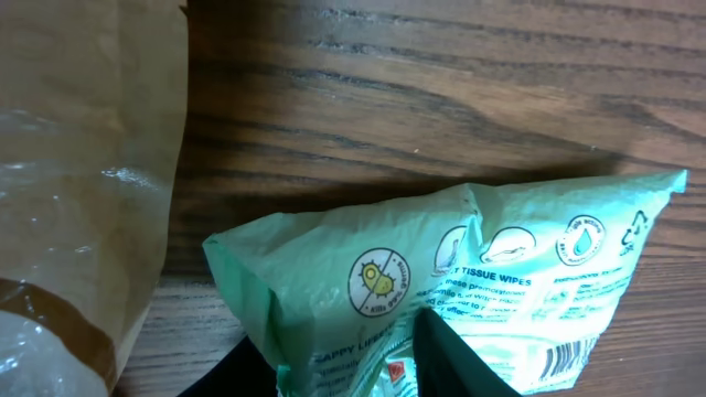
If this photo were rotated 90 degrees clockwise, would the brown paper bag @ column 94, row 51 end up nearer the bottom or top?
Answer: top
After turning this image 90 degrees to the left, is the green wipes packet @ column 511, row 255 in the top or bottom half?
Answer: top
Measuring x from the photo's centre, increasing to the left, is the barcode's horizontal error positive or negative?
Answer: negative
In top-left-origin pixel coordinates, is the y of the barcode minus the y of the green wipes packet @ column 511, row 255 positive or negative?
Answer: positive
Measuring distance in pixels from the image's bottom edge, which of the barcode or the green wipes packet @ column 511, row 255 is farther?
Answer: the green wipes packet
